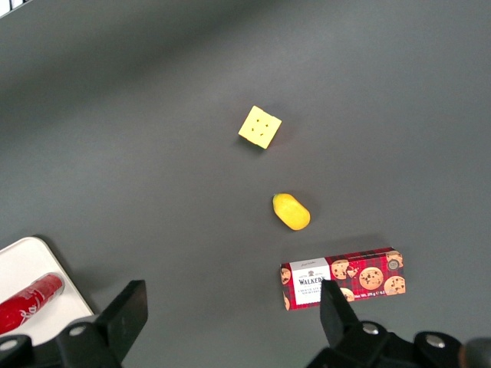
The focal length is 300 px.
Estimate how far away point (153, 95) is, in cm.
56.9
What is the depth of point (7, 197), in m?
0.592
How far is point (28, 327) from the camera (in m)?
0.629
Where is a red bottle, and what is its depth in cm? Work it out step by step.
Location: (26, 303)
Edges: (20, 290), (35, 312)
Size in pixels = sqrt((35 - 20)^2 + (312 - 290)^2) = 27 px
Real size: about 5.0 cm
Distance from the camera = focal length * real size / size in pixels = 300 * 5.0 / 27 = 55.6 cm
